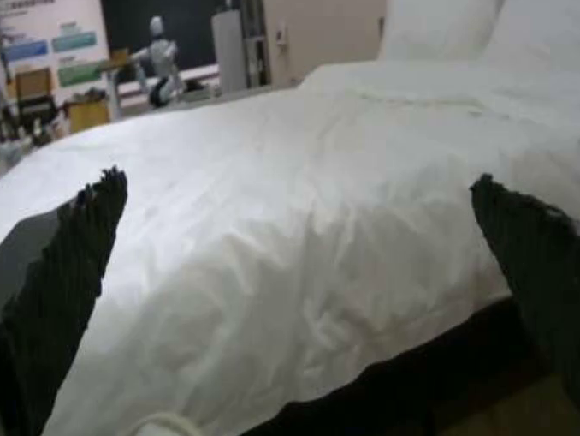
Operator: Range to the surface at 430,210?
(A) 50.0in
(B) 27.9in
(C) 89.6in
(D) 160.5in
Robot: (B)
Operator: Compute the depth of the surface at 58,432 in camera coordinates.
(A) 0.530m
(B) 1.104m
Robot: (A)
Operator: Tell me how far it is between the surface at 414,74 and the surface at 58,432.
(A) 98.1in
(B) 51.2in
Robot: (B)
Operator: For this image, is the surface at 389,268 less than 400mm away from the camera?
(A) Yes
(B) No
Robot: (B)
